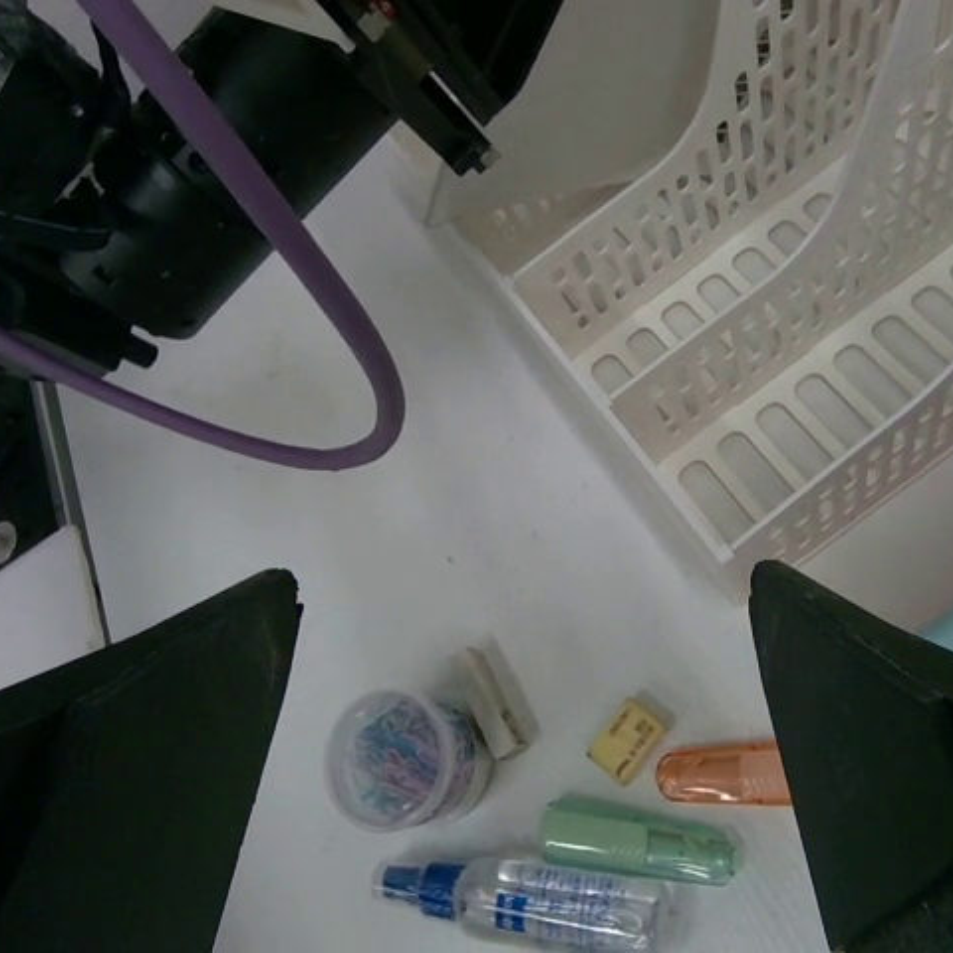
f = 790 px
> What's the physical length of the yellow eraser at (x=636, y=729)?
Somewhere around 3.3 centimetres.
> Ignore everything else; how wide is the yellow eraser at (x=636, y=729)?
About 2.1 centimetres, judging by the image.
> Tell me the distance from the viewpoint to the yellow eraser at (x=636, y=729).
The yellow eraser at (x=636, y=729) sits about 34.8 centimetres away.
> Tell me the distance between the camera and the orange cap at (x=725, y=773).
Somewhere near 33.1 centimetres.
